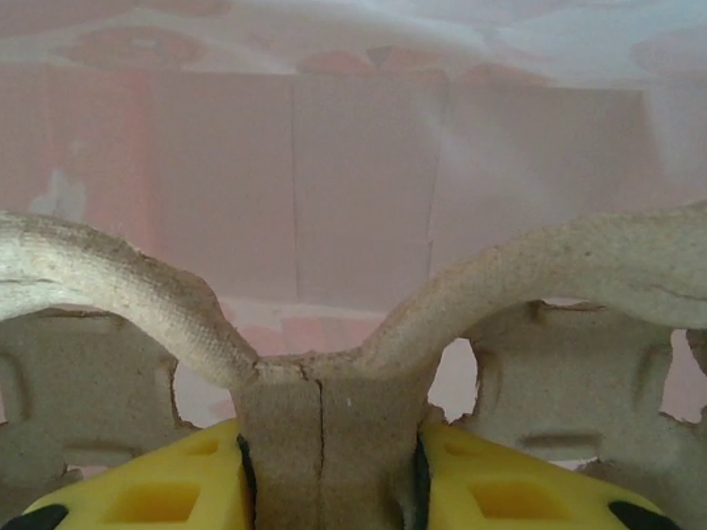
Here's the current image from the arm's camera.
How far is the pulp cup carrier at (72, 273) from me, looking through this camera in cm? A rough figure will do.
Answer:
6
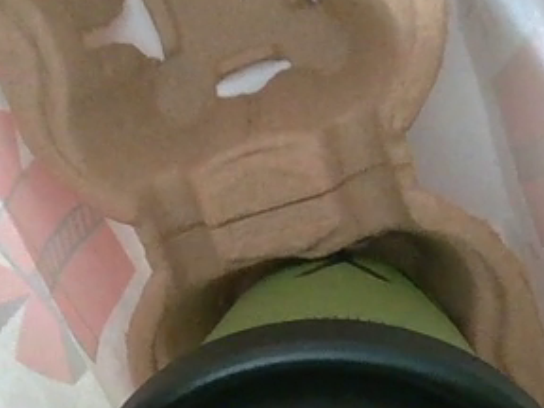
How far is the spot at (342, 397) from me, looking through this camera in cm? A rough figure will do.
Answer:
11
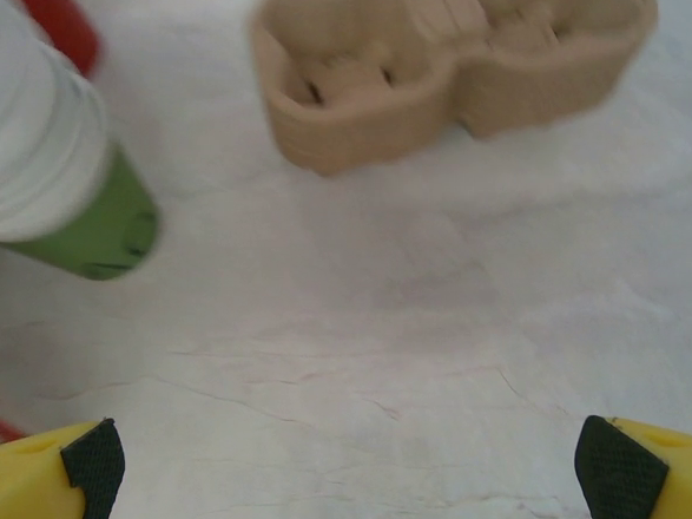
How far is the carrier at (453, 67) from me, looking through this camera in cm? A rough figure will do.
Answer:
23
